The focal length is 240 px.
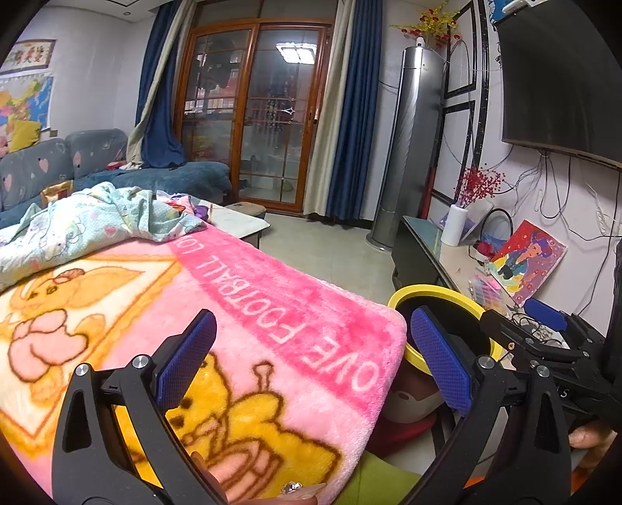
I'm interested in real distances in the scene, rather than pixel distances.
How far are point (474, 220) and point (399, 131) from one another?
3.205ft

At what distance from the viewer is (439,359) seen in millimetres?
79

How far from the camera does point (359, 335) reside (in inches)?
11.82

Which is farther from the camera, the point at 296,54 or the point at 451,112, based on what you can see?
the point at 296,54

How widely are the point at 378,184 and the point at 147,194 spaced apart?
2067 millimetres

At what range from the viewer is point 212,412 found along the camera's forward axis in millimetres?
172

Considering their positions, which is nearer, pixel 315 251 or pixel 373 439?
pixel 373 439

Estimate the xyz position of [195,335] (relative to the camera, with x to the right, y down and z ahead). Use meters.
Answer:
(-0.048, 0.036, 0.086)

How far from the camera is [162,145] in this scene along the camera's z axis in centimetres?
202.2

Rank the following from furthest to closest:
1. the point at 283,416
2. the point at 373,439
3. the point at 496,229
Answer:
the point at 496,229 → the point at 373,439 → the point at 283,416

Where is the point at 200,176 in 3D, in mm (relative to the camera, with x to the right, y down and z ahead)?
(-920, -592, 1792)

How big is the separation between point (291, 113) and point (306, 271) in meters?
1.704

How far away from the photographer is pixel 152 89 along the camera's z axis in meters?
1.652

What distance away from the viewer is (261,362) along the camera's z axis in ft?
0.792

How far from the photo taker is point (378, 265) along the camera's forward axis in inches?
68.06

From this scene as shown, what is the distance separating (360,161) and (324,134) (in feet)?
1.335

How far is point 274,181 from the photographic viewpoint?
99.98 inches
